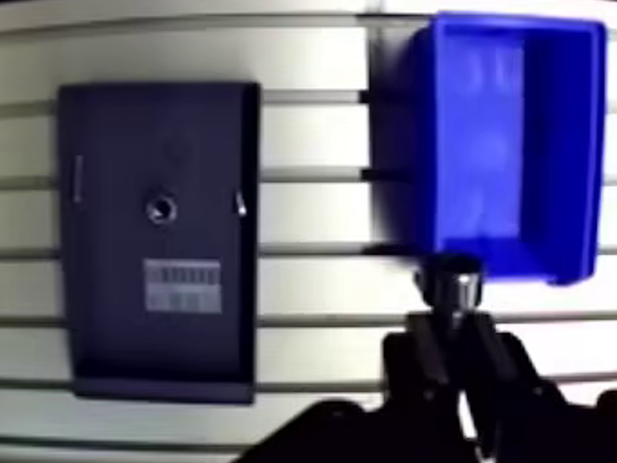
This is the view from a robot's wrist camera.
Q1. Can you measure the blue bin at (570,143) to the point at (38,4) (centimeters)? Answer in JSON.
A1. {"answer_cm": 35.0}

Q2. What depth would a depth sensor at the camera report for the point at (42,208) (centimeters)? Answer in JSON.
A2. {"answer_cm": 44.7}

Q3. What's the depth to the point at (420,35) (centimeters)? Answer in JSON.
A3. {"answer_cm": 41.8}

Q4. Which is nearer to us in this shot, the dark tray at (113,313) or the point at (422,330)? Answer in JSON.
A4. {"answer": "point at (422,330)"}

